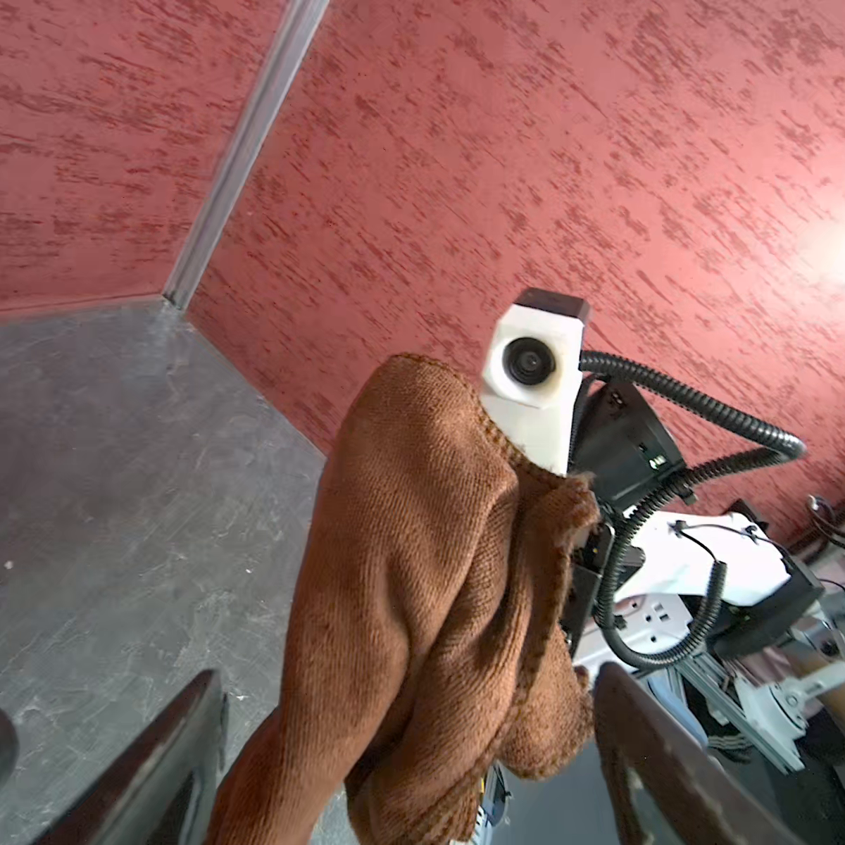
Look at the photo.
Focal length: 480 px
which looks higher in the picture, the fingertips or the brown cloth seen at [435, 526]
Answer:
the brown cloth seen at [435, 526]
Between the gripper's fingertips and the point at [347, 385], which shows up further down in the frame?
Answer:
the gripper's fingertips
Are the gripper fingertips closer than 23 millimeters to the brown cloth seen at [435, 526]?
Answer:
no
